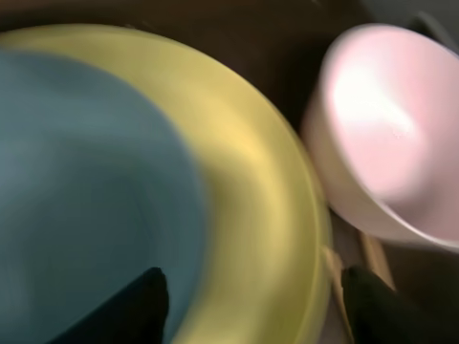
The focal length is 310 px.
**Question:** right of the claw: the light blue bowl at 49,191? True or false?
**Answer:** false

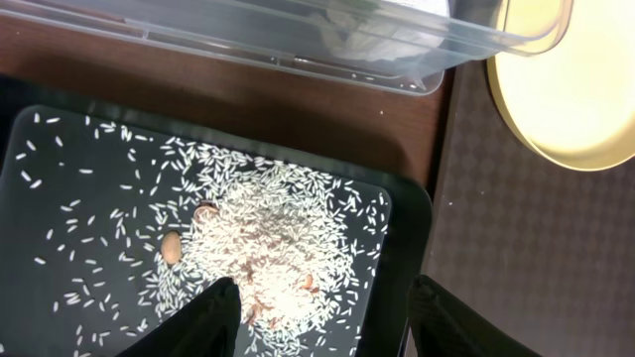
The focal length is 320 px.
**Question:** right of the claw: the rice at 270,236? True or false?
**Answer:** false

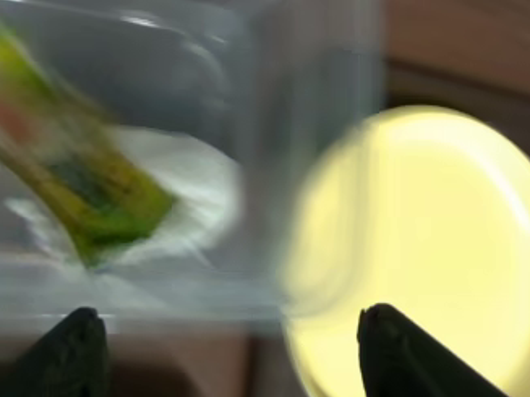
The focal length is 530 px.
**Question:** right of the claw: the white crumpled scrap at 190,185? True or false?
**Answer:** false

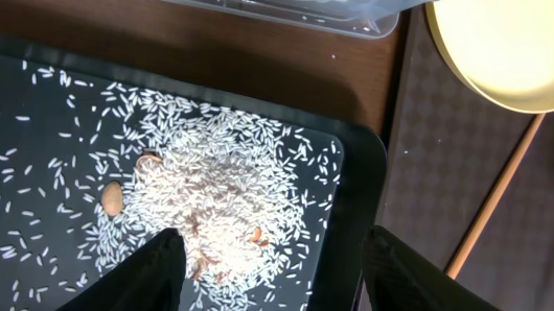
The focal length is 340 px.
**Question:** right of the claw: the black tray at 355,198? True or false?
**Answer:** true

